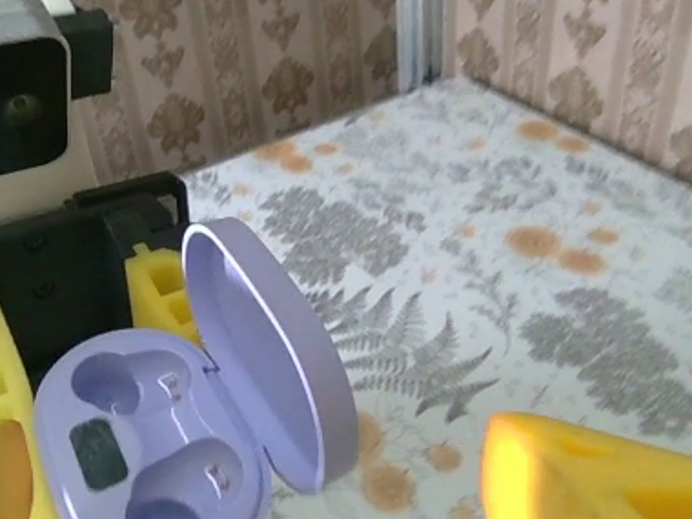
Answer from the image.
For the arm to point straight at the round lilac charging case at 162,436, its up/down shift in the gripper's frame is 3.4 centimetres down.
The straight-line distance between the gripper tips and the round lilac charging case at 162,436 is 5.3 centimetres.
